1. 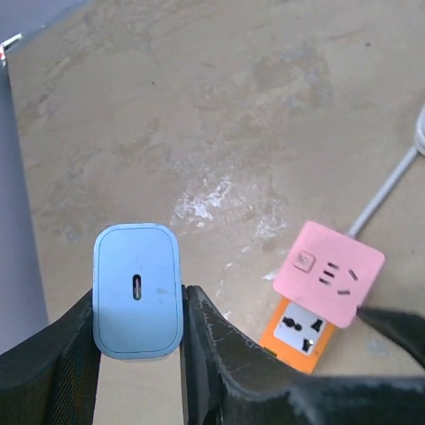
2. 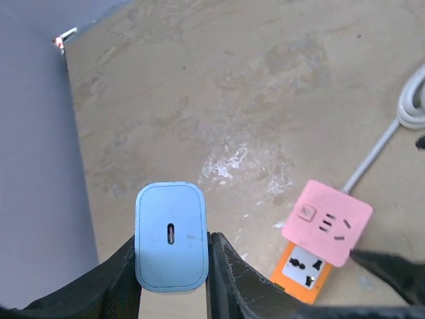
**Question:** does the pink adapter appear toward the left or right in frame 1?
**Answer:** right

